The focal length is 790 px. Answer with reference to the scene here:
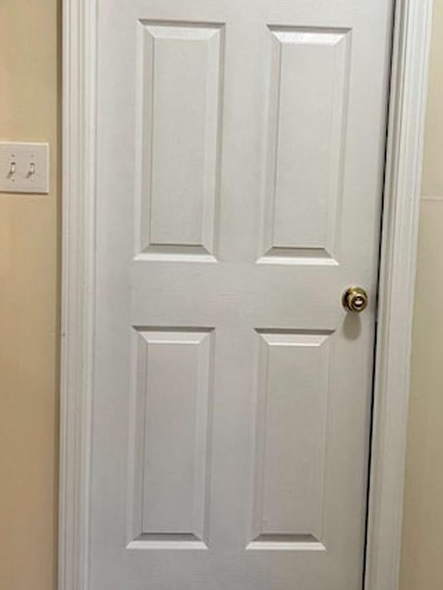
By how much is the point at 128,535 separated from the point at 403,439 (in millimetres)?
786

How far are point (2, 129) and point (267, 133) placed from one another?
0.66 metres

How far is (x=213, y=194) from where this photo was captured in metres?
2.05

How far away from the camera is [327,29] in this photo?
1.98m

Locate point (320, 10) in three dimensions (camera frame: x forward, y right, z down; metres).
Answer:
(1.96, 0.25, -0.72)

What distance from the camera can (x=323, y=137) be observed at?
6.63 ft

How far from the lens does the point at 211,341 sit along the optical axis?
2120 millimetres

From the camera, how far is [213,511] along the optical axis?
7.17ft

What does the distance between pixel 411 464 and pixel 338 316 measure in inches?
16.9

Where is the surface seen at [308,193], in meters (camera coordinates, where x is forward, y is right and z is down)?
(2.05, 0.23, -0.27)

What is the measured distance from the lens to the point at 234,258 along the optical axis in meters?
2.07

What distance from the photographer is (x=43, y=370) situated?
2.05m

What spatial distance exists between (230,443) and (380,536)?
457 millimetres

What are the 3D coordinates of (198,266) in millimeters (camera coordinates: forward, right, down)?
(2072, -59, -75)

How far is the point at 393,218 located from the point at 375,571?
3.06 feet

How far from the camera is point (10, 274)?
2.00 m

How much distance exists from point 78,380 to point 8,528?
442mm

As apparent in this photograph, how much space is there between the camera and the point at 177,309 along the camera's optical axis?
2.09m
